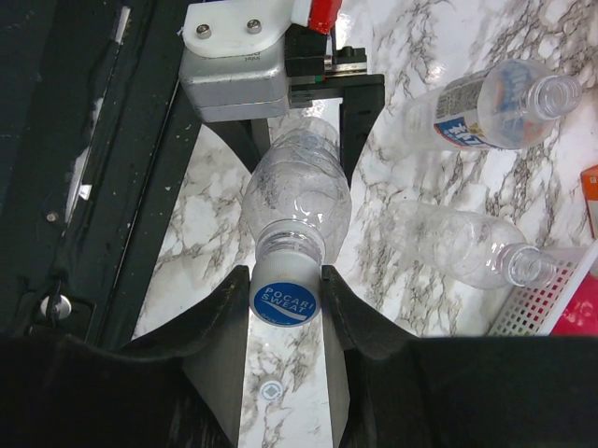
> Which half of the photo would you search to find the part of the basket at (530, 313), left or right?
right
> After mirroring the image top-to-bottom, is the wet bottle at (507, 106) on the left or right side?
right
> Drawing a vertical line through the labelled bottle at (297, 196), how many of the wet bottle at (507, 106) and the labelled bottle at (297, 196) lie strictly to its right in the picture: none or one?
one
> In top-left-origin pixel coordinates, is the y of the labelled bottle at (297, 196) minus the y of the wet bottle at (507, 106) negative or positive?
positive
